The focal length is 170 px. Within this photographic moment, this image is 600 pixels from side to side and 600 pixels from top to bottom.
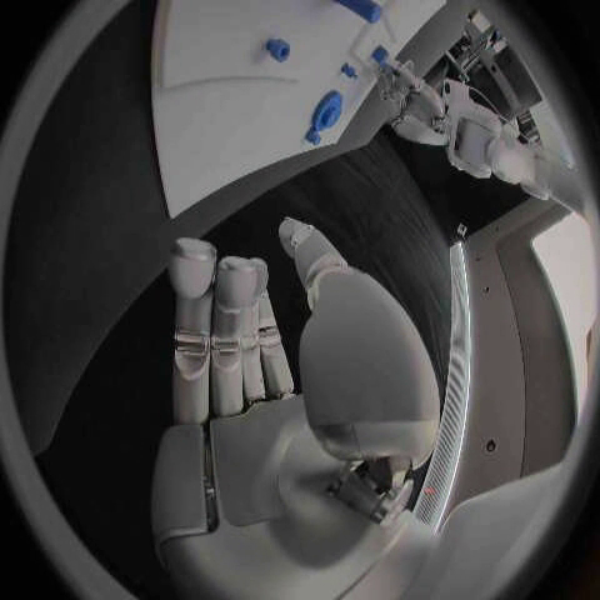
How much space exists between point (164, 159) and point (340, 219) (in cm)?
99.1

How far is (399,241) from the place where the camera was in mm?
1262

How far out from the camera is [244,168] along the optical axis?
0.183 meters

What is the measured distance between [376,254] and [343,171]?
0.552 metres

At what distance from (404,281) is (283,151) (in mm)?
1304

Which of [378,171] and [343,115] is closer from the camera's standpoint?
[343,115]

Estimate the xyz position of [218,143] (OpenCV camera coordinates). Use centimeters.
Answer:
(-7.3, -12.0, 12.4)

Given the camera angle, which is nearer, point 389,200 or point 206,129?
point 206,129

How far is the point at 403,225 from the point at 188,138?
5.831ft

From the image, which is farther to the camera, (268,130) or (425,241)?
(425,241)

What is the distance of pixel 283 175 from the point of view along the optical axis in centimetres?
29.8

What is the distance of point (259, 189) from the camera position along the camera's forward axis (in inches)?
10.62

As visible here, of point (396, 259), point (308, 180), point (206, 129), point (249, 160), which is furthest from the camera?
point (396, 259)

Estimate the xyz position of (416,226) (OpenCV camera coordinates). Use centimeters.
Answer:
(139.6, -67.7, 157.0)

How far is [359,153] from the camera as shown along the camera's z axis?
4.210 feet

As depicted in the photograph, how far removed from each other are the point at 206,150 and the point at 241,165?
0.062m

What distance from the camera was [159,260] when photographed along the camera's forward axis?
17.4 centimetres

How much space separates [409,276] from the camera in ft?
4.050

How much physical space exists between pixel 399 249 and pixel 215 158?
147.4cm

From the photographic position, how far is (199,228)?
0.688 ft

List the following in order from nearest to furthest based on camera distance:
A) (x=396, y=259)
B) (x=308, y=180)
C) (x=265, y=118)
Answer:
(x=265, y=118)
(x=308, y=180)
(x=396, y=259)

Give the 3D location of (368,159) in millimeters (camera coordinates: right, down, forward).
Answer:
(715, -1112, 1346)

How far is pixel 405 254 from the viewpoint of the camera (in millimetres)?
1275
